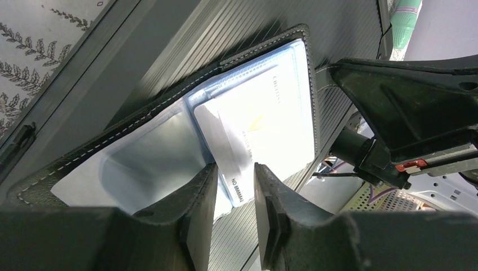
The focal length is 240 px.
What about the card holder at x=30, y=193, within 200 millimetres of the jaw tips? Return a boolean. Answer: True
